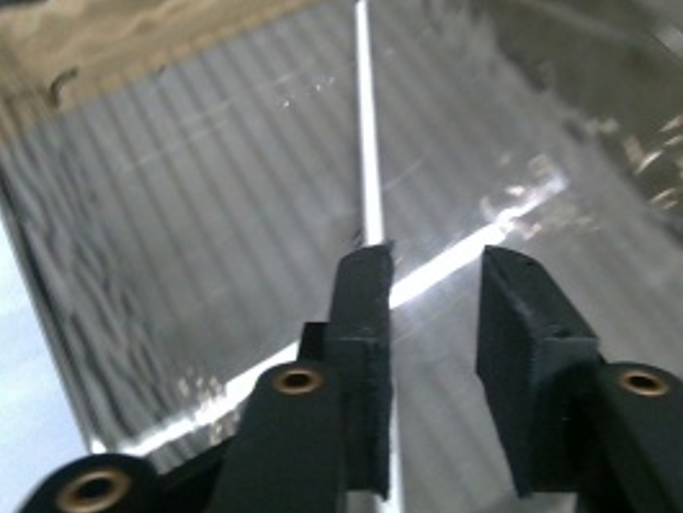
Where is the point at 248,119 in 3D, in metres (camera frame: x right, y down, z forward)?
(-0.036, -0.054, 0.226)

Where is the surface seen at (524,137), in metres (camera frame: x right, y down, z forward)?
(0.071, -0.046, 0.211)

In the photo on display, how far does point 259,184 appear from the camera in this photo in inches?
8.40

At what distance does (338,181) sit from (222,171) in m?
0.045

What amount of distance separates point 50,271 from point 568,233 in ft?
0.523

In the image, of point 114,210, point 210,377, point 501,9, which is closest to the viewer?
point 210,377

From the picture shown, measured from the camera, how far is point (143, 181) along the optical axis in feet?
0.715

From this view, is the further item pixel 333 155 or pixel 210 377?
pixel 333 155

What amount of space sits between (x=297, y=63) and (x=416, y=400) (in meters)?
0.146

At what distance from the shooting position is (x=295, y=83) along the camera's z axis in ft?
0.757

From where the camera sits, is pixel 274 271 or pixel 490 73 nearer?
pixel 274 271

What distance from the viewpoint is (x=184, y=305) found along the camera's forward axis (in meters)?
0.197

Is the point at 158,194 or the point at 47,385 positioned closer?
the point at 47,385

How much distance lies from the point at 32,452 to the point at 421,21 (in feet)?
0.710

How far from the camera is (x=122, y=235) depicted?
0.209 meters

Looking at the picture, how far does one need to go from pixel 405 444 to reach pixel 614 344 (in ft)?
0.249

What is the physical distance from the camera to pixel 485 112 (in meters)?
0.217

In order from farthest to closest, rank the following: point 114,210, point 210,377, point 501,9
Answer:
point 501,9, point 114,210, point 210,377

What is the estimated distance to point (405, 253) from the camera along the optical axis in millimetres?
196

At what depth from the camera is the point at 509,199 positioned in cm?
20.1

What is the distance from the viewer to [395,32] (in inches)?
9.34

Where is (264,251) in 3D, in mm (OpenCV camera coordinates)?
(-27, -2, 202)

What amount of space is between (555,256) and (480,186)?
0.122ft
